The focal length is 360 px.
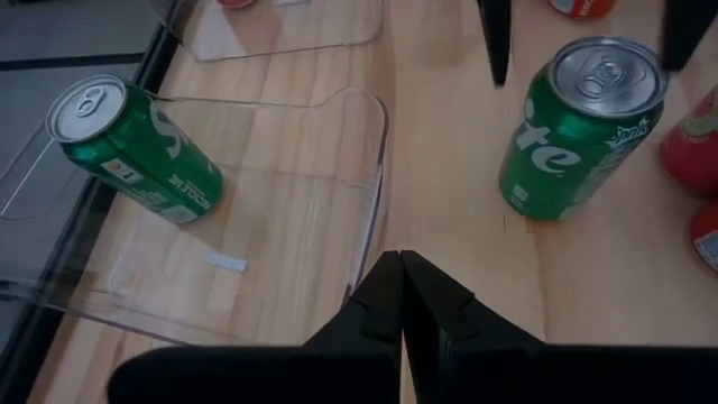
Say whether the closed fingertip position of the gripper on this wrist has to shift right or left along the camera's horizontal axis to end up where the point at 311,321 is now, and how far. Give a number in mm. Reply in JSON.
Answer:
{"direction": "left", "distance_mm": 48}

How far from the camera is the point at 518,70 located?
0.346 m

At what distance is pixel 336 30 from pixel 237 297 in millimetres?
306

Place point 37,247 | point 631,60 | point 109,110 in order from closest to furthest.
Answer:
point 631,60 < point 109,110 < point 37,247

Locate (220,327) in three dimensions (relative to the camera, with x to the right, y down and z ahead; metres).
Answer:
(-0.111, 0.095, 0.284)

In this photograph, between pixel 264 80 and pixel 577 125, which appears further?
pixel 264 80

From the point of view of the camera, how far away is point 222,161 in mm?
356

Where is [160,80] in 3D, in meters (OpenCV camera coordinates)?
(-0.235, -0.147, 0.423)

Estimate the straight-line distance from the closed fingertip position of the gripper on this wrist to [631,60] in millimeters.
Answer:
171

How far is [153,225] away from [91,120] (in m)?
0.137

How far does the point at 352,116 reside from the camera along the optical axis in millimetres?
354

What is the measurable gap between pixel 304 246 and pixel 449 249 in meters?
0.117

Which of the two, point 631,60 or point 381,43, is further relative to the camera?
point 381,43

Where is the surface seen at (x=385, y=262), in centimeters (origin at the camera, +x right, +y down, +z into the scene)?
(0.6, 1.5, 9.5)

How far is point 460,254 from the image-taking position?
0.916 ft

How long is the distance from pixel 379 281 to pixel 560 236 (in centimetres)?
23.9

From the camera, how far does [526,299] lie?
258mm

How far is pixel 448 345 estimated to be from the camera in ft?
0.198

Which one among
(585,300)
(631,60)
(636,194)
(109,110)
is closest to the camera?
(631,60)

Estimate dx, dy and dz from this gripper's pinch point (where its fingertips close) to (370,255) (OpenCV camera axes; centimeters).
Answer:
(-0.3, 2.0, 18.1)

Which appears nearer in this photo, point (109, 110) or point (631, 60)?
point (631, 60)

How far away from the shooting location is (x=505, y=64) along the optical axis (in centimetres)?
17.2

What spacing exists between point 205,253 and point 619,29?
440 millimetres

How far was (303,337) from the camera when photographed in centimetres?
27.1

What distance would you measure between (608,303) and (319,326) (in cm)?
20.5

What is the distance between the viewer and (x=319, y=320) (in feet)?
0.902

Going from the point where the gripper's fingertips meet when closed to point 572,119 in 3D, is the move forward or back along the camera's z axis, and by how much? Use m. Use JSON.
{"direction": "forward", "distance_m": 0.074}
